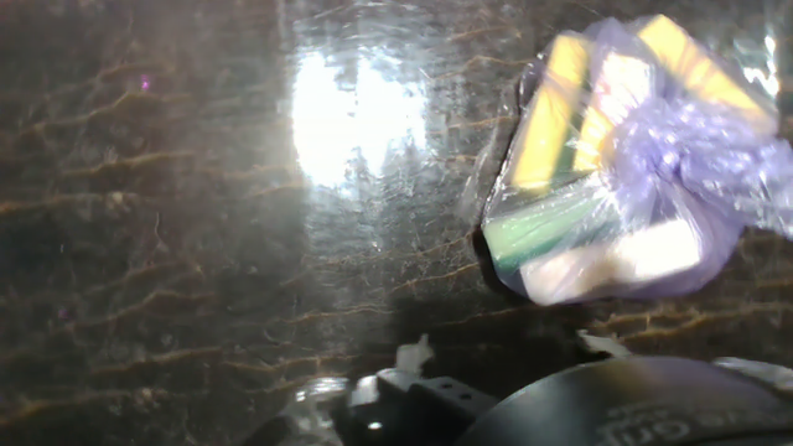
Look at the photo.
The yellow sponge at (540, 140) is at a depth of 35 centimetres.
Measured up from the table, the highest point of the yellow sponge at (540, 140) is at 9 centimetres.
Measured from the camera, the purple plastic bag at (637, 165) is 32 centimetres away.
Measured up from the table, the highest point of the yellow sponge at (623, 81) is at 11 centimetres.
